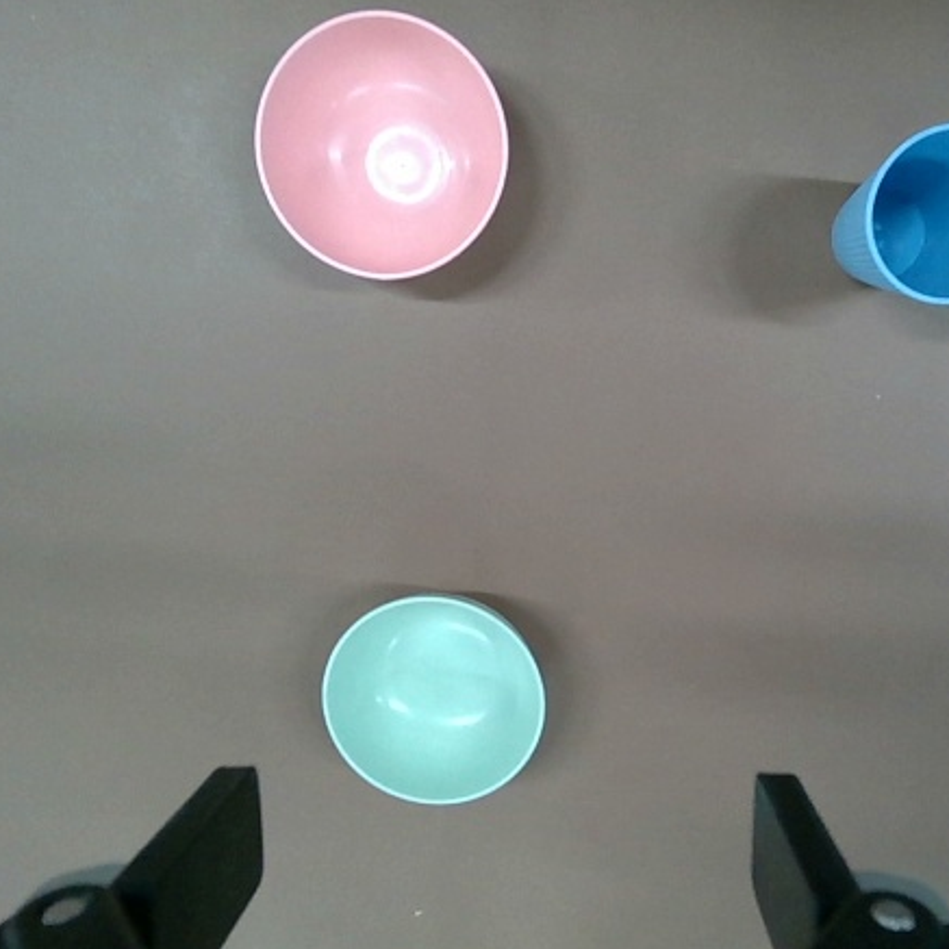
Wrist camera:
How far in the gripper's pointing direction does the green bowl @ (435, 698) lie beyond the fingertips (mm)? 383 millimetres.
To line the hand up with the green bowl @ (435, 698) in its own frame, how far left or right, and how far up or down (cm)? Move the gripper 7.5 centimetres left and 12.7 centimetres down.
